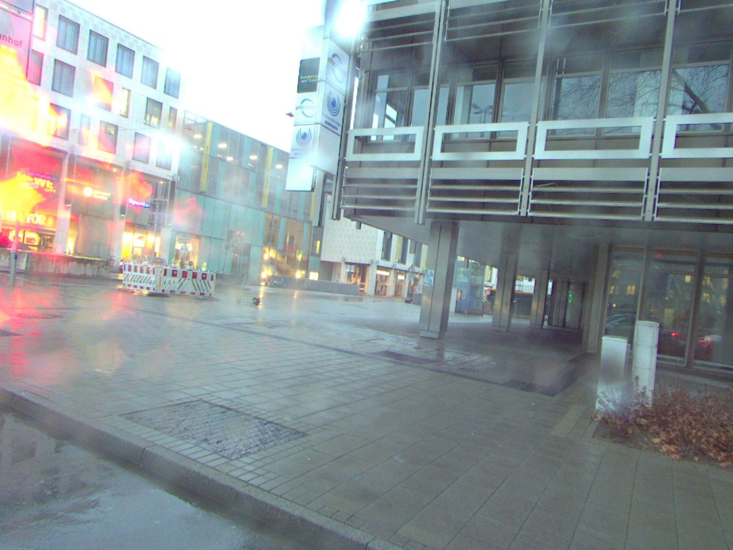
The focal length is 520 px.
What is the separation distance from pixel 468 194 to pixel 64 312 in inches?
388

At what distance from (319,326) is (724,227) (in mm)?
9651

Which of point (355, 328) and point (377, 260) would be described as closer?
point (355, 328)

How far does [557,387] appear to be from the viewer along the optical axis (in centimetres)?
879

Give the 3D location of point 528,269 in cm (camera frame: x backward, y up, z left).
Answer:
(-2952, 27, -918)

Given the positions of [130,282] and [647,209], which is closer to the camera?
[647,209]

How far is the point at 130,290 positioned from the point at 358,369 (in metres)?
14.8

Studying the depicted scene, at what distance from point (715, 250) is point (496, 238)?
5.81 meters

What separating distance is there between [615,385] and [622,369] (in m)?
0.24

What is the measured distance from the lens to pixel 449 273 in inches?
558

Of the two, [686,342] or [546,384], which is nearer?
[546,384]

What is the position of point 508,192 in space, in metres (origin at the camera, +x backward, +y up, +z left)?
(-12.95, 1.95, -3.52)

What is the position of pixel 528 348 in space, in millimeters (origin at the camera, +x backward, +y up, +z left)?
(-14084, -1930, -4426)

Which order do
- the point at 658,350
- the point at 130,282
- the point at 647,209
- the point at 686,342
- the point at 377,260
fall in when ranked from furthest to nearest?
the point at 377,260 → the point at 130,282 → the point at 686,342 → the point at 647,209 → the point at 658,350

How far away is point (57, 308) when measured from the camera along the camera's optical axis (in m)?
12.0

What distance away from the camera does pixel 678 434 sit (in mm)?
5939

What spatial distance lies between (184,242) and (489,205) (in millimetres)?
13748

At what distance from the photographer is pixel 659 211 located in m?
11.2

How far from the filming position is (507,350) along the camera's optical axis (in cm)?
1335

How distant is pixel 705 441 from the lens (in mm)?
5750

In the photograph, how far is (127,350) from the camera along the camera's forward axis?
7.86m

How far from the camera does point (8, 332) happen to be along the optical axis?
8416 mm

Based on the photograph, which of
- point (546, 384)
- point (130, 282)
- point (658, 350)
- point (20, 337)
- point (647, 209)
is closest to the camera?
point (658, 350)
